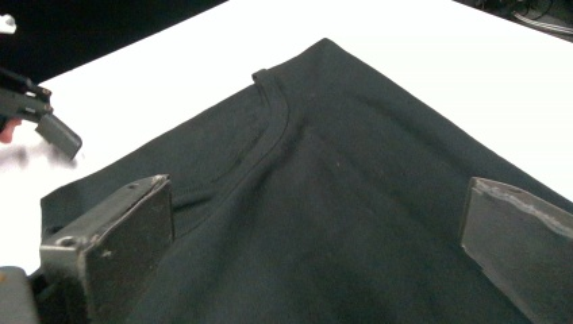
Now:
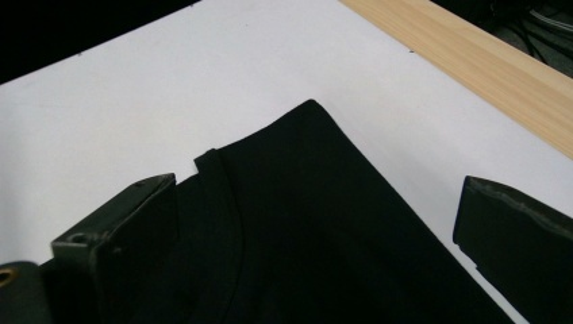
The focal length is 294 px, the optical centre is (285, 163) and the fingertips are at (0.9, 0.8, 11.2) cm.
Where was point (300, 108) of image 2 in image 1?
[318, 44]
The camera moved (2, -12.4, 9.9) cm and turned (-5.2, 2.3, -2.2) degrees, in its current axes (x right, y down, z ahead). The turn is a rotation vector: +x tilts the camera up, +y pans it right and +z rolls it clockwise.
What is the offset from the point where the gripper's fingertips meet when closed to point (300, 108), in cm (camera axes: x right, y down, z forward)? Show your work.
Same point in image 1: (318, 44)
Lens distortion: small
Without the rotation = (318, 44) rotated by (5.2, -2.3, 2.2) degrees = (312, 13)
Parallax in y = 13 − 108 = -95 px
Pixels from centre = 13 − 163 = -150 px
Depth = (focal length × move down − pixels from centre × move ahead) / parallax = (294 × (-12.4) − (-150) × 9.9) / (-95) = (-3645.6 − (-1485)) / (-95) = -2160.6 / (-95) = 22.7 cm
Right of the camera = (x − centre x) × depth / focal length = (300 − 285) × 22.7 / 294 = 1.2 cm
Down from the camera = (y − centre y) × depth / focal length = (108 − 163) × 22.7 / 294 = -4.2 cm
From the fingertips = (right, down, depth) − fingertips = (1.2, -4.2, 22.7) − (0.9, 0.8, 11.2) = (0.3, -5.0, 11.5) cm
If I closed now, would that point be between the fingertips? no
